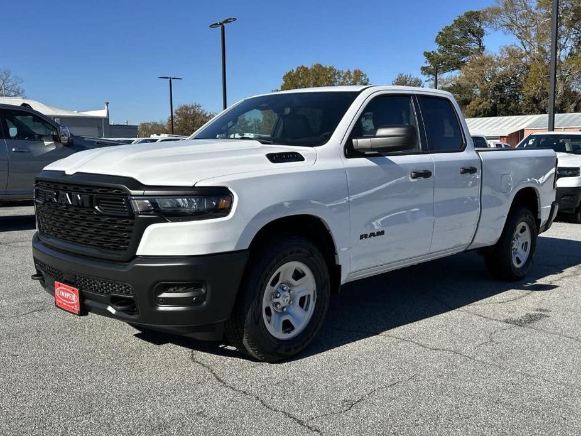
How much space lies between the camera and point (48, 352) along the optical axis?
4.16 m

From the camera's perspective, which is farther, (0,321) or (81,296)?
(0,321)

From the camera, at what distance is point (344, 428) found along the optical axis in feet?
10.3

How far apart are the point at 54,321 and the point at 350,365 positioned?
8.14ft

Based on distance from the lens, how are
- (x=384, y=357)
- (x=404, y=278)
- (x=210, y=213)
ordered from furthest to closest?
(x=404, y=278) > (x=384, y=357) > (x=210, y=213)

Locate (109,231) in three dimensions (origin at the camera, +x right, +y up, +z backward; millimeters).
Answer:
(-1108, -83, -3662)

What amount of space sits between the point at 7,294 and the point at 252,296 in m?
3.11

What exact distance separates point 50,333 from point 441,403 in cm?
294

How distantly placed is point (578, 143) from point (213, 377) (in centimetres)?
1110

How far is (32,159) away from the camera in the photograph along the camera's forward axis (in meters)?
9.86

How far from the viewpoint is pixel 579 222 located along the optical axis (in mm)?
11453

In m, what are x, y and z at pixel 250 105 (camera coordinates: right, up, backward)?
(-0.36, 1.02, -5.44)

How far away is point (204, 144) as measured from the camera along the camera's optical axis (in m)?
4.45

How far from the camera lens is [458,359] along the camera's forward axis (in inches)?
164

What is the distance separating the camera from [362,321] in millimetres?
5000

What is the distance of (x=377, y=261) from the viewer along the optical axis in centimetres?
467

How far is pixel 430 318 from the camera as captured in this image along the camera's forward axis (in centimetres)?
516

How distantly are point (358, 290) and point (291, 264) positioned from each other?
220cm

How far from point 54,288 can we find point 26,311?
138cm

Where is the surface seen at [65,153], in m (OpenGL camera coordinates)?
(-3.89, 1.11, -10.32)

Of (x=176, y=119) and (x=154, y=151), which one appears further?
(x=176, y=119)

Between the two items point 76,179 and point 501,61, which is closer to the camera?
point 76,179

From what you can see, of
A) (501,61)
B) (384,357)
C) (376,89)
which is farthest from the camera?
(501,61)
